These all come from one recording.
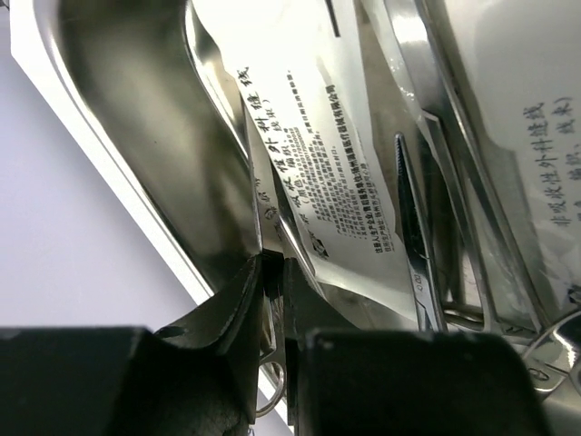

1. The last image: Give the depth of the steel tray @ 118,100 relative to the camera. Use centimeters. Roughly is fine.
12 centimeters.
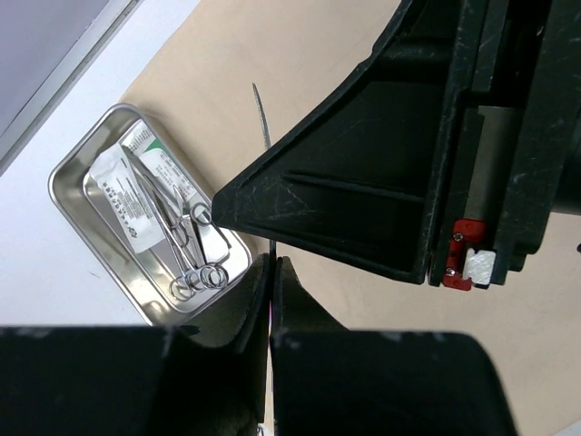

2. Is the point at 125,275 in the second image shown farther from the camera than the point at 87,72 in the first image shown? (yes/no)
Yes.
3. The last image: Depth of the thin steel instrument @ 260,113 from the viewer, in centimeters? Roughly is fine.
39 centimeters.
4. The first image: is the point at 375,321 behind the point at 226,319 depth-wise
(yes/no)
Yes.
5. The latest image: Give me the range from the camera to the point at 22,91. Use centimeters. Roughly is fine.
45 centimeters.
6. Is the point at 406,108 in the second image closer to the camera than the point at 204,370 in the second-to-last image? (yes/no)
No.
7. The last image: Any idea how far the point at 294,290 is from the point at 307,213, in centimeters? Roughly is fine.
3 centimeters.
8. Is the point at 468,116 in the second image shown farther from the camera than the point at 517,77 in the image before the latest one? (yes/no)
Yes.
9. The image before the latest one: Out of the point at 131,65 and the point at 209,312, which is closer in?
The point at 209,312.
